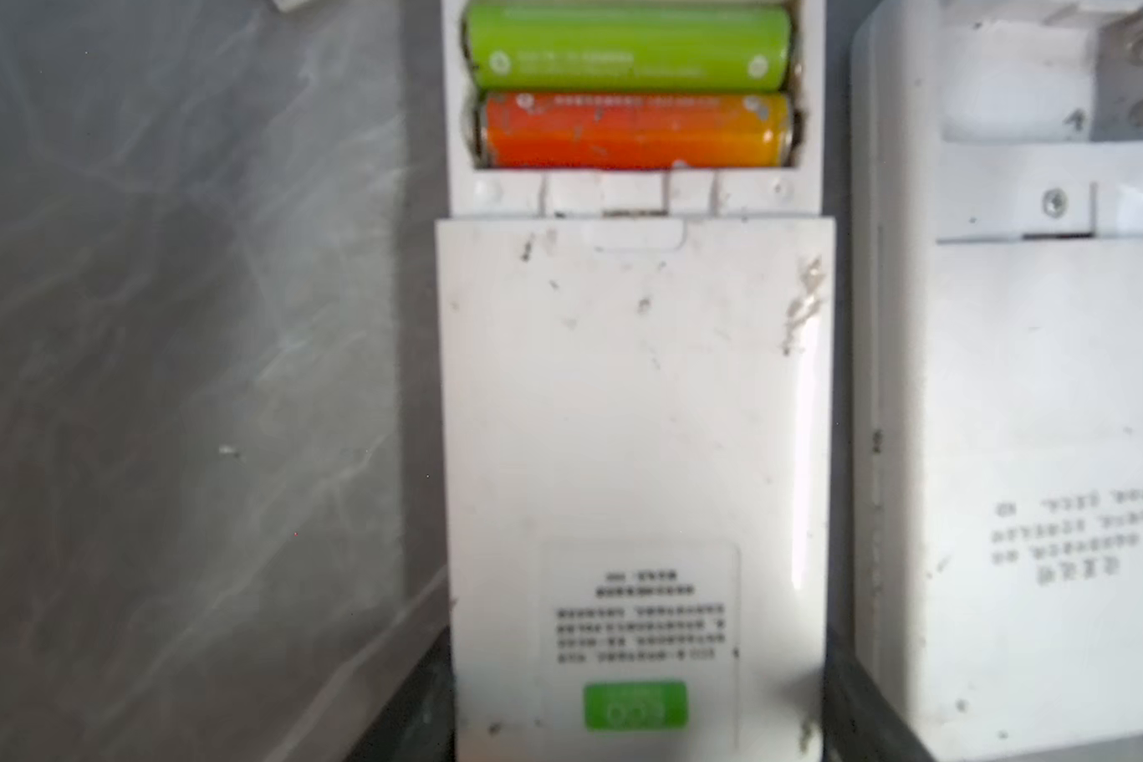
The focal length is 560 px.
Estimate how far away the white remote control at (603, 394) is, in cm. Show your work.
Physical span ≈ 5.3 cm
Edge pixels: (442, 394), (829, 394)
Span in the image = 829 - 442 = 387 px
Distance = focal length * physical span / span in the image = 560 * 5.3 / 387 = 7.7 cm
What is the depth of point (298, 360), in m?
0.09
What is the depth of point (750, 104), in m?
0.08
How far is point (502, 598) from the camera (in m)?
0.08
